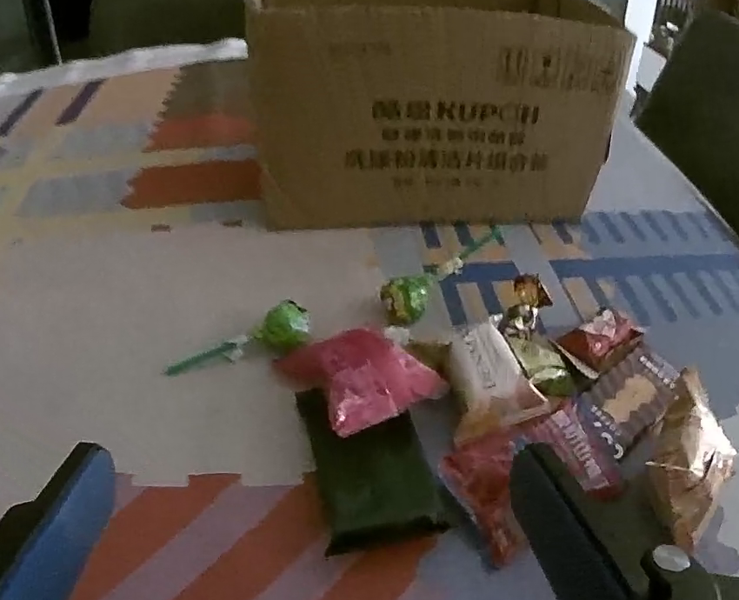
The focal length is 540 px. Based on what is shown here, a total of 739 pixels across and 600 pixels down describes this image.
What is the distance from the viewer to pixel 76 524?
0.081 metres

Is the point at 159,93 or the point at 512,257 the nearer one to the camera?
the point at 512,257

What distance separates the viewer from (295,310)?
0.878 ft

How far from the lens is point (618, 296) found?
12.76 inches

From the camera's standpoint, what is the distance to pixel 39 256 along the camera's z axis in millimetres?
324

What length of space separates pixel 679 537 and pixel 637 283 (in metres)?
0.189

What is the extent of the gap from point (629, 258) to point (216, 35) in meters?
0.684

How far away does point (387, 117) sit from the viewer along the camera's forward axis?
0.297 meters

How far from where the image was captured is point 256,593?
18.7cm

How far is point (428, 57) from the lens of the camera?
0.271m

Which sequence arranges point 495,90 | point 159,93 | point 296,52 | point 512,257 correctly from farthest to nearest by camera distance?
point 159,93 > point 512,257 > point 495,90 > point 296,52

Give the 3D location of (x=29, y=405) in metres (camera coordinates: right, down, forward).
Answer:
(-0.178, 0.057, 0.238)

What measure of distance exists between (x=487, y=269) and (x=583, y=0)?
0.699 ft

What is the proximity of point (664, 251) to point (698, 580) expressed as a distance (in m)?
0.355

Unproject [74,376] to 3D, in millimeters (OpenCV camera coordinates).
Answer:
(-158, 42, 255)

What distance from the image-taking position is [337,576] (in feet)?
0.641

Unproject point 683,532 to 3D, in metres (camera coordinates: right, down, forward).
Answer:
(0.140, 0.100, 0.189)

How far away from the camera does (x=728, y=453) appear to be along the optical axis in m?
0.198

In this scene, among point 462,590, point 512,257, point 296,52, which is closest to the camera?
point 462,590

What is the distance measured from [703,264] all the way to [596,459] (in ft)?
0.742

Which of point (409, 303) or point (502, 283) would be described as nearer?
point (409, 303)

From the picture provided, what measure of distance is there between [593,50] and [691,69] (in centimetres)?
63.5
